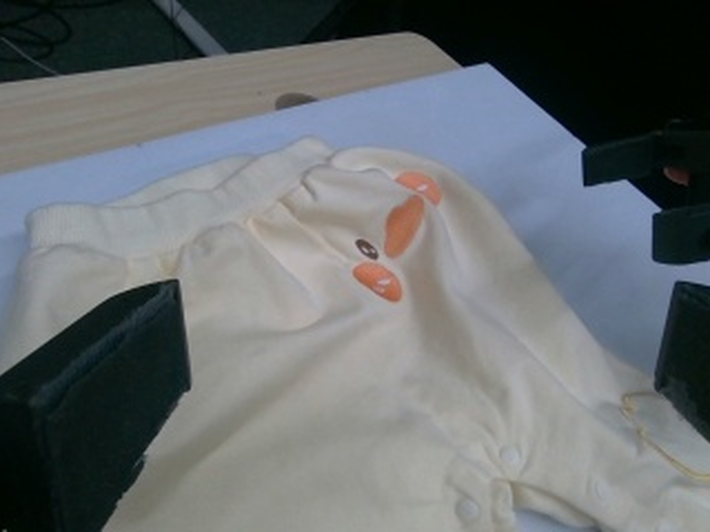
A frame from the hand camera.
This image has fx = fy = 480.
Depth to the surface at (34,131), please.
30.0 centimetres

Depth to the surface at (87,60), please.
131.5 centimetres

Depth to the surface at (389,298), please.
27.2 centimetres

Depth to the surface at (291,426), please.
21.8 centimetres

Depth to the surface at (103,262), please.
20.6 centimetres

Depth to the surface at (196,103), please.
36.5 centimetres

